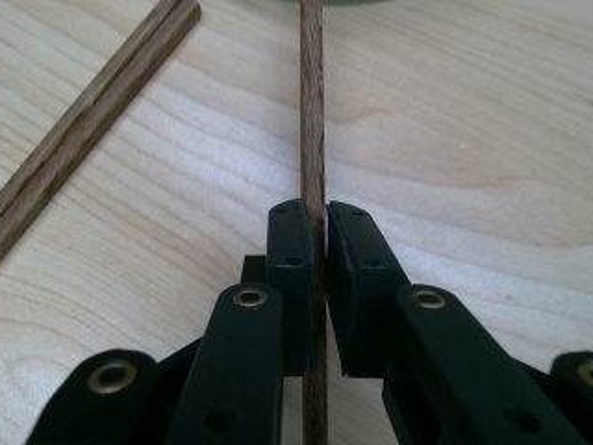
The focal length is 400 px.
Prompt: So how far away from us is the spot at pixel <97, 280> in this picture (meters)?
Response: Its depth is about 0.120 meters.

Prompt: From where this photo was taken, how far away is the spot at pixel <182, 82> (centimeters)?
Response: I'd say 14.6 centimeters.

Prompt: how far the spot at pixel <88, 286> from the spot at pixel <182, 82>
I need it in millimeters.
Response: That's roughly 78 millimeters.

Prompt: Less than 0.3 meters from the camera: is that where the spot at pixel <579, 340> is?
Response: yes

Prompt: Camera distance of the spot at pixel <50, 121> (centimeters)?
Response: Maybe 13.7 centimeters.

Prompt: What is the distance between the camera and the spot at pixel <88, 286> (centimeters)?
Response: Depth: 11.9 centimeters.

